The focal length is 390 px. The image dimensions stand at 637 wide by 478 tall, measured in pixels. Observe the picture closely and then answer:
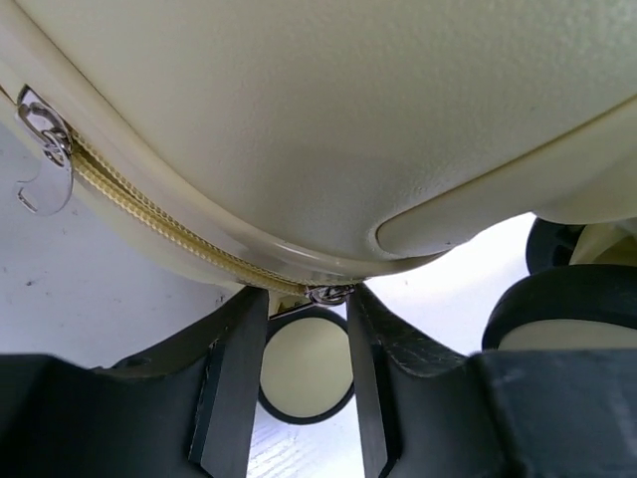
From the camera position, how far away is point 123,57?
73 mm

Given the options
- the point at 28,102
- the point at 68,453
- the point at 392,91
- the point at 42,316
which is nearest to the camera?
the point at 68,453

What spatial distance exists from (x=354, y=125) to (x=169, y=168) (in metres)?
0.05

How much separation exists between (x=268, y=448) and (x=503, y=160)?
197mm

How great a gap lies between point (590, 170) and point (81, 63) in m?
0.10

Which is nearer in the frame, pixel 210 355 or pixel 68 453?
pixel 68 453

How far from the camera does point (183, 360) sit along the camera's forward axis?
0.243 feet

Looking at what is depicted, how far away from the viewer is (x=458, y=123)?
0.225 ft

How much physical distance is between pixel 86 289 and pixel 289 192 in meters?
0.15

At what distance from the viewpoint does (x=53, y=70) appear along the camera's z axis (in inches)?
3.13

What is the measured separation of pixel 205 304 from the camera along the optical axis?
0.21 m

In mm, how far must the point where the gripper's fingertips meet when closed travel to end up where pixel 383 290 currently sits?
134

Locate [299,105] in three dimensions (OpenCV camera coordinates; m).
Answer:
(-0.004, -0.025, 0.071)

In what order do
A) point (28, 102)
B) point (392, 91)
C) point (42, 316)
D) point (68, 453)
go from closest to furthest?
point (68, 453), point (392, 91), point (28, 102), point (42, 316)

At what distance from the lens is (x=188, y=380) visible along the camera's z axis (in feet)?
0.20

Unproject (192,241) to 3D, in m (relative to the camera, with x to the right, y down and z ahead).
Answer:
(-0.036, -0.001, 0.109)

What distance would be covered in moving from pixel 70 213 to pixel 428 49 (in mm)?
189

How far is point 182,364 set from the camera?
0.07 meters

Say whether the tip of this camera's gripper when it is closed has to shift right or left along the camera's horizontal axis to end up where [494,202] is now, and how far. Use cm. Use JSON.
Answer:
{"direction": "right", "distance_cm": 4.3}

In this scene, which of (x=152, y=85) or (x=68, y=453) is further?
(x=152, y=85)

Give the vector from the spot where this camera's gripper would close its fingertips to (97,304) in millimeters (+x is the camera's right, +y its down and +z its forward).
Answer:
(-102, 12, 36)

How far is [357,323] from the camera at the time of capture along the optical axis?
106mm

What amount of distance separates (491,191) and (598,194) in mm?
24

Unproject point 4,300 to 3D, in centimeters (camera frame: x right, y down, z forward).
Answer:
(-13.8, 2.4, 16.8)

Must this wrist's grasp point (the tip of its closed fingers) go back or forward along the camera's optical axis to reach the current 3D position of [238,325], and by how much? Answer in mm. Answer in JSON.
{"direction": "back", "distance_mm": 51}

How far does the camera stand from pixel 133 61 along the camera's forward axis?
2.87 inches
